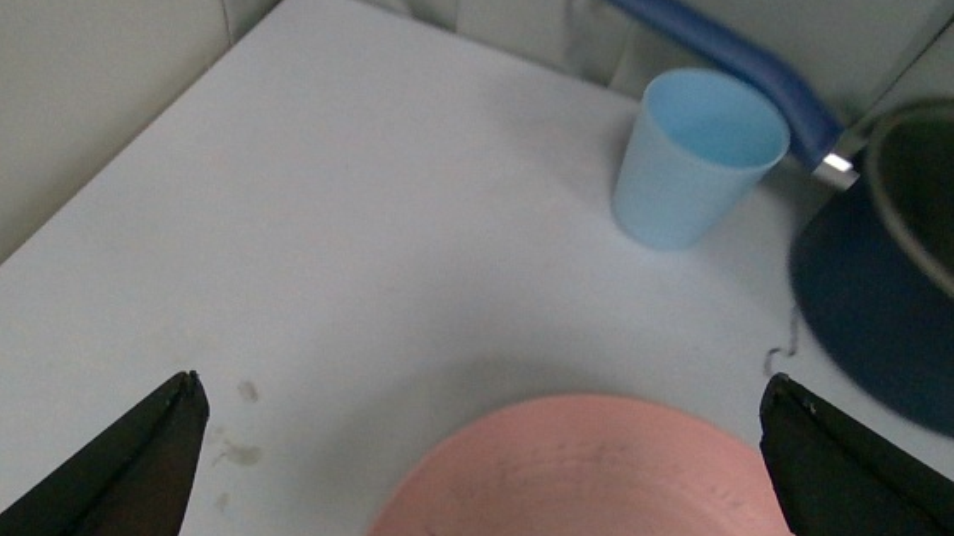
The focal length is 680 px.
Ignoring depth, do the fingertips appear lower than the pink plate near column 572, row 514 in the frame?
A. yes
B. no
B
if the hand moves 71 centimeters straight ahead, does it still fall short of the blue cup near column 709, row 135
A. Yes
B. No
B
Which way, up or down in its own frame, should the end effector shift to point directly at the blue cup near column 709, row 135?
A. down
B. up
A
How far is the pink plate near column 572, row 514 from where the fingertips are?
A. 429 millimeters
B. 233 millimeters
B
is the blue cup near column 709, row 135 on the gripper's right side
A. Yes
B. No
A
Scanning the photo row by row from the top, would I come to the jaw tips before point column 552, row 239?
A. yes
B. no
B
